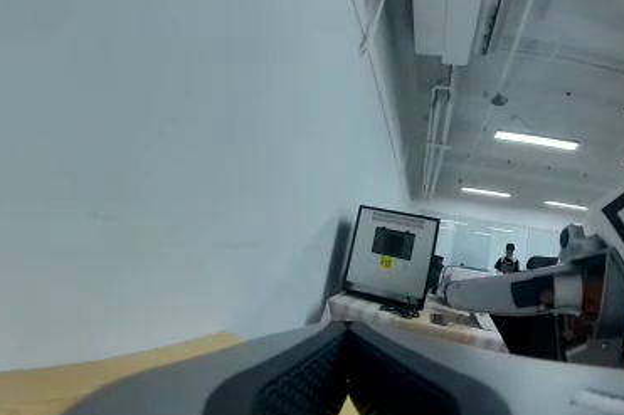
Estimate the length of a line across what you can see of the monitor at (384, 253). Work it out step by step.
True size ≈ 40.1 cm
Endpoints: (350, 247), (429, 263)
Size in the image = √((429 − 350)² + (263 − 247)²) = 81 px
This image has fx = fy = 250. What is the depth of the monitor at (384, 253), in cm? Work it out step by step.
Depth = focal length × true size / size in the image = 250 × 40.1 / 81 = 123.8 cm
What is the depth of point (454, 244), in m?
5.005
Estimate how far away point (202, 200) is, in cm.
51.4
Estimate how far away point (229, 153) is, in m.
0.568
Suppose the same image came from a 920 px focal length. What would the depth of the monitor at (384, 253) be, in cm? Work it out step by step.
Depth = focal length × true size / size in the image = 920 × 40.1 / 81 = 455.5 cm
